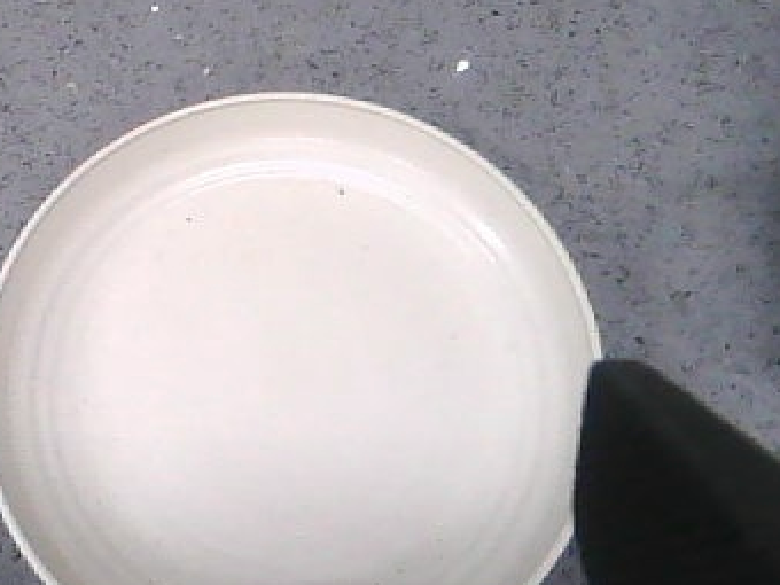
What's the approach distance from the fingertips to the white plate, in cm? 23cm.
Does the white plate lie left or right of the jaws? Right.
